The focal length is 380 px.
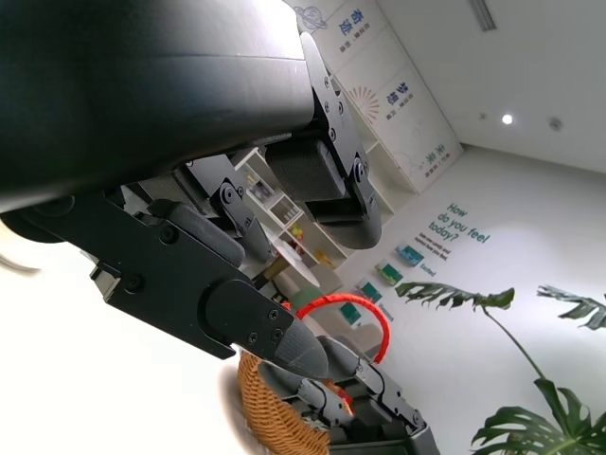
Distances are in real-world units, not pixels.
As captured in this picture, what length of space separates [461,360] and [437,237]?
124.5cm

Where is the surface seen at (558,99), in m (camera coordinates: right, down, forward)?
(1.695, -0.872, 2.519)

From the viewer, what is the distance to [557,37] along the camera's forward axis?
2153 mm

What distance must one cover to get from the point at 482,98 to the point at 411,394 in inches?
96.63

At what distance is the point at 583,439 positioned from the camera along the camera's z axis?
4.168 feet

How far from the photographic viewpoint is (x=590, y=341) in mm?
2213

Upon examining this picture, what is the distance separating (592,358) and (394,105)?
2616mm

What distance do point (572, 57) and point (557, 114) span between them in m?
0.535

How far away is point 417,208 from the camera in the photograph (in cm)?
397.5

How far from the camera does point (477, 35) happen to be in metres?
2.633

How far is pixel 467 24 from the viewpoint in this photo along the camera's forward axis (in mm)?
2635

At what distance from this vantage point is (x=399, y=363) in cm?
292.9

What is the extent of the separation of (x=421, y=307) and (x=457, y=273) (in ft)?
1.352

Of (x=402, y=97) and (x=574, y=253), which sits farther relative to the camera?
(x=402, y=97)

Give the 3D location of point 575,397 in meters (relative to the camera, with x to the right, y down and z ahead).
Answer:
(0.960, 0.611, 1.335)

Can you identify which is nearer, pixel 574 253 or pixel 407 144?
pixel 574 253

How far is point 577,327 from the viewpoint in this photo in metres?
2.301

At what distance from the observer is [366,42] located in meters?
3.400

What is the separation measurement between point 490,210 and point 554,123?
0.862 metres

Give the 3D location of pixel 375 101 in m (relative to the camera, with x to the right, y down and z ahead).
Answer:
(0.651, -1.217, 3.627)
